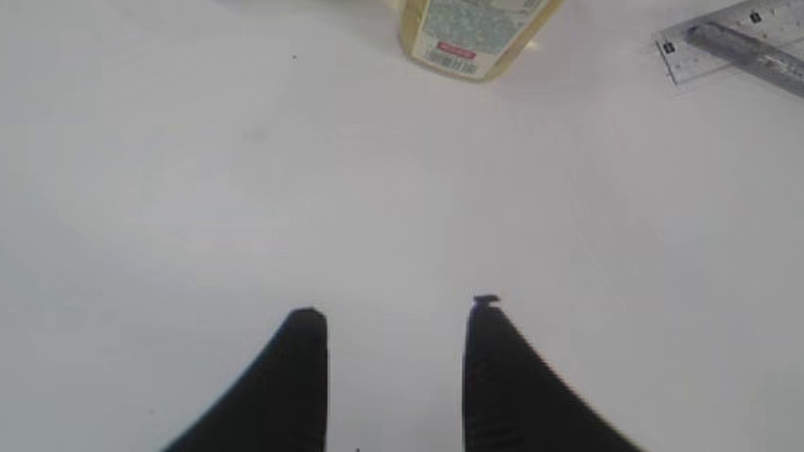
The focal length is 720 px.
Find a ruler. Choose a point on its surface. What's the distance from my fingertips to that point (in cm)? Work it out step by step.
Where the fingertips would meet: pixel (397, 360), depth ≈ 12.0 cm
Ruler: pixel (803, 10), depth ≈ 38.2 cm
Ahead = object depth − fingertip depth = 38.2 − 12.0 = 26.2 cm
Right of the fingertips ≈ 21.9 cm
Down from the fingertips ≈ -11.6 cm
Total distance = √(ahead² + right² + down²) = √(26.2² + 21.9² + (-11.6)²) = 36.1 cm
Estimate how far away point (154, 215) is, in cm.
33.2
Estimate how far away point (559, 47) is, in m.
0.37
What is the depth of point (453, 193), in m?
0.35
